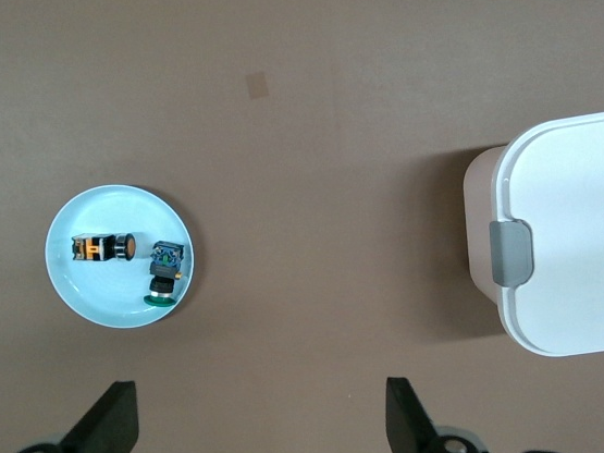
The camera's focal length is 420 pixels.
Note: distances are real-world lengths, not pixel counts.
distance from the spot at pixel (342, 200) to the spot at pixel (489, 437) is roughly 0.405 m
The spot at pixel (580, 159) appears at a camera distance of 0.398 m.
The distance from the camera to the spot at pixel (118, 260) is 0.542 m.
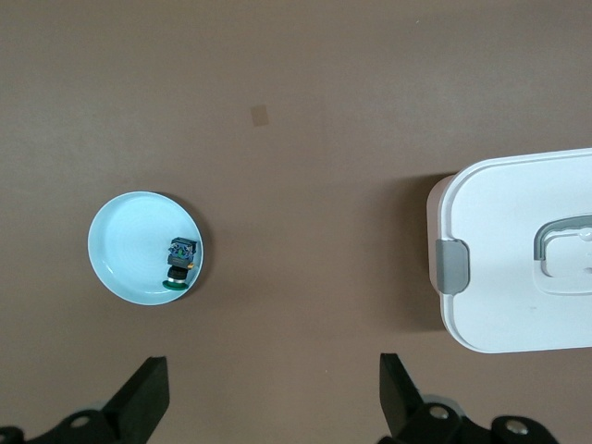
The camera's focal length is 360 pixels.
distance from the spot at pixel (369, 368) to the spot at pixel (199, 382) is roughly 0.296 m
The spot at pixel (291, 167) appears at a camera distance of 0.554 m.
The distance from the camera to the spot at pixel (199, 382) is 0.624 m.
